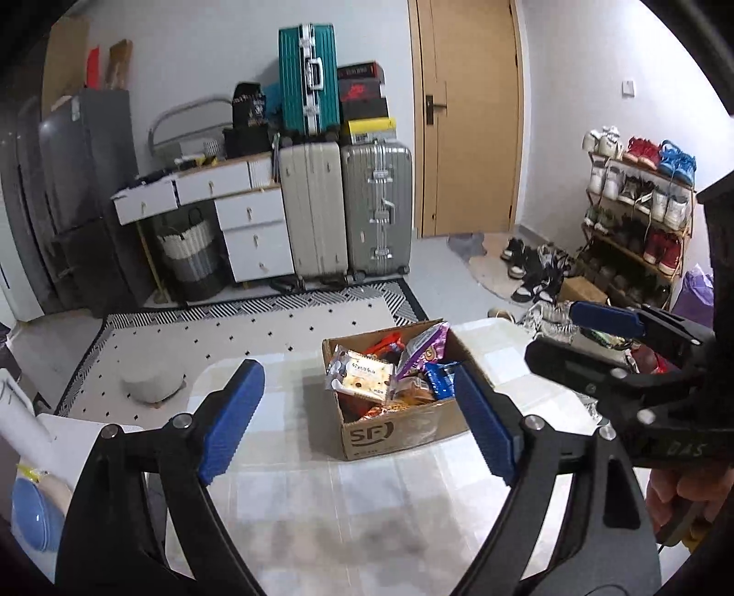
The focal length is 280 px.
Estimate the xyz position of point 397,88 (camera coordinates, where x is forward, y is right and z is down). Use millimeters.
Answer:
(1760, 264, -1523)

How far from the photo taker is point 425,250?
7.296 ft

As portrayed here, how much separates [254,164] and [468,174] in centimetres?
178.7

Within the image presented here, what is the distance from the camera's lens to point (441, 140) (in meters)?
2.050

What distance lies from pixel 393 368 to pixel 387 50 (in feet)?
7.289

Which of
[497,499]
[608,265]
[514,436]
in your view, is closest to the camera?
[514,436]

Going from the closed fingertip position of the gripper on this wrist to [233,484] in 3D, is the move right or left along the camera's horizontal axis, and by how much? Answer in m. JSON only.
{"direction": "left", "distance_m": 0.218}

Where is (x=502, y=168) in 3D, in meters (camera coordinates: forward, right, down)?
(2.294, 1.323, -1.148)

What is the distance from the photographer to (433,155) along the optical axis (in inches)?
82.84

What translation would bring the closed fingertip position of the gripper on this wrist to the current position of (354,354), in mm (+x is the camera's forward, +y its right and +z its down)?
(340, -12, 71)

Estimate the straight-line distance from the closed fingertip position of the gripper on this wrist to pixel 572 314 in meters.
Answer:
0.215

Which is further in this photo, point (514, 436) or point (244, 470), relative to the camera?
point (244, 470)

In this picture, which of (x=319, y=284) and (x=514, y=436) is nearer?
(x=514, y=436)

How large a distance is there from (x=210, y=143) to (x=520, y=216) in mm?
2849

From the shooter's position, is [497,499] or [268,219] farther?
[268,219]

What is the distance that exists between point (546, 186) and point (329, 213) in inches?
80.11

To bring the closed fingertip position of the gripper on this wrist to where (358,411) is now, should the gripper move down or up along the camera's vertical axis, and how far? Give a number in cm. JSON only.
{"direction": "down", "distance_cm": 16.6}

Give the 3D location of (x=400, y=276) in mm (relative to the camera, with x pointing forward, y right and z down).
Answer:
(1864, 250, -93)

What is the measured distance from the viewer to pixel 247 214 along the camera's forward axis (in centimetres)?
150.5

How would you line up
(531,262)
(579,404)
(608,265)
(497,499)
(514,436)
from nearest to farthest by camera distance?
(514,436), (497,499), (579,404), (608,265), (531,262)

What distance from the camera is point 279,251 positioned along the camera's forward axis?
167.9 centimetres

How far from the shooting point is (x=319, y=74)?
121.8 cm

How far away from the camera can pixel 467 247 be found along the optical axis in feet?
7.422

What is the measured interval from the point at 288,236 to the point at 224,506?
148.3 cm

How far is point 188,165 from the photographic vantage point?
1.367 metres

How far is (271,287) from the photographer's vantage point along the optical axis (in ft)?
5.977

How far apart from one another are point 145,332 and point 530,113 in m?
3.675
